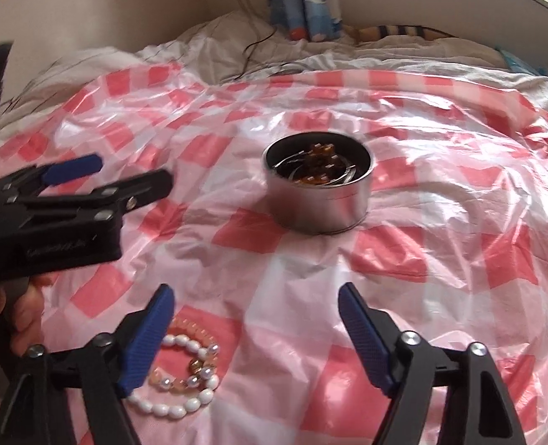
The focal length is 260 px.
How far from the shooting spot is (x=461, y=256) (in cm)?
15.5

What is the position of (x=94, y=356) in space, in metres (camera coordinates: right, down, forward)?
(-0.055, 0.042, 0.057)

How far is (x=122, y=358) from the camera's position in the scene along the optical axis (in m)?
0.063

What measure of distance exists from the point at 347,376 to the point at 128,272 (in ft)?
0.634

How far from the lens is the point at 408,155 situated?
0.841ft

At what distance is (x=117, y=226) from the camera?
83 millimetres

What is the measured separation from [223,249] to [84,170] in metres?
0.141

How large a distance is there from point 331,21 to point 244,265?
92.1 centimetres

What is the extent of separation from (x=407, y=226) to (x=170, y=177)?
0.584 feet

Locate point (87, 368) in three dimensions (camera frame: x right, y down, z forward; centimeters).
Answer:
(-5.4, 4.4, 5.1)

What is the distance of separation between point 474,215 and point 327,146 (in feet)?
0.497

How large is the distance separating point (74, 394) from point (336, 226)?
238 millimetres

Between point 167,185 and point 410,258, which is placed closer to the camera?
point 167,185

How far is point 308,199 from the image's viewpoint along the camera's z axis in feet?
0.625

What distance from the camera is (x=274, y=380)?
0.410 feet

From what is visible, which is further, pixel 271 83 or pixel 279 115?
pixel 271 83

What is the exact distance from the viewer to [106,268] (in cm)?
19.8

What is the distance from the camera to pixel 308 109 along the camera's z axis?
379mm

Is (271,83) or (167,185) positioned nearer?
(167,185)

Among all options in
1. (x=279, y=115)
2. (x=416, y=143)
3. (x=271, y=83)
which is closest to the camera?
(x=416, y=143)

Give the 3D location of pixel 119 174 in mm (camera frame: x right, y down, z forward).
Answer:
(-231, -73, 332)

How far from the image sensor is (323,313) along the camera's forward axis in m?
0.152

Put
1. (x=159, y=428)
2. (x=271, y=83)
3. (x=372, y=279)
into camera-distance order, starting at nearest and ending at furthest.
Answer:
(x=159, y=428), (x=372, y=279), (x=271, y=83)
